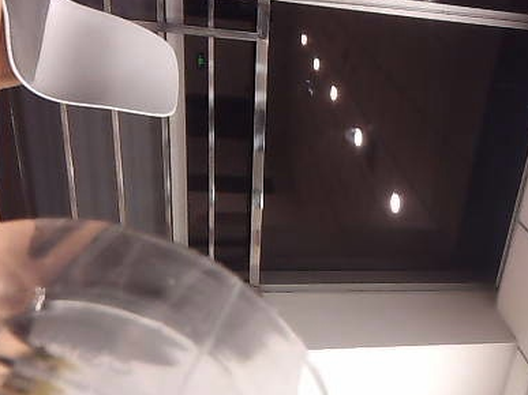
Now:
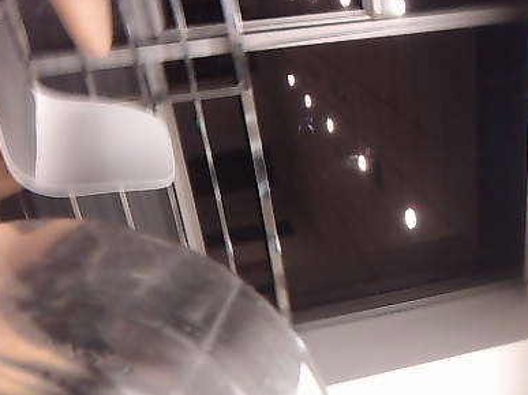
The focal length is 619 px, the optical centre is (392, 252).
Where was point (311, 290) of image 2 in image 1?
[284, 253]
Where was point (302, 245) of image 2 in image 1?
[280, 204]
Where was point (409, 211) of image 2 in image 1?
[395, 196]
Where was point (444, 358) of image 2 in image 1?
[402, 346]
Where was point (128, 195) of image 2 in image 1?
[120, 115]
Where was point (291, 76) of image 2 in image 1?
[305, 35]
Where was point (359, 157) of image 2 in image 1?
[356, 131]
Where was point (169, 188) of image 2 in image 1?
[164, 119]
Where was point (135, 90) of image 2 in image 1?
[151, 13]
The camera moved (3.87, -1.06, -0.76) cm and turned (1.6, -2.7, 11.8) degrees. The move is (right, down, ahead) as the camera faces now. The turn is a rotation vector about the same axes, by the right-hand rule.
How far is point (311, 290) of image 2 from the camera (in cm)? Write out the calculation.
In image 1: (284, 253)
Lens distortion: small
Without the rotation = (284, 253) rotated by (-1.6, 2.7, -11.8) degrees = (318, 289)
Disparity in x = 318 - 311 = 7 px, too small to triangulate
Depth ~ 348.4 cm
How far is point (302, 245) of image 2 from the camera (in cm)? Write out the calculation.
In image 1: (280, 204)
Lens distortion: small
Without the rotation = (280, 204) rotated by (-1.6, 2.7, -11.8) degrees = (304, 242)
Disparity in y = 242 - 245 = -3 px, too small to triangulate
Depth ~ 335.1 cm
